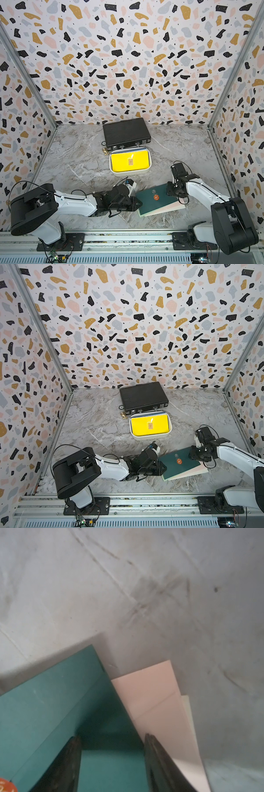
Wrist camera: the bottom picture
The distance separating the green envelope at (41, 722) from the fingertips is 1.9 in.
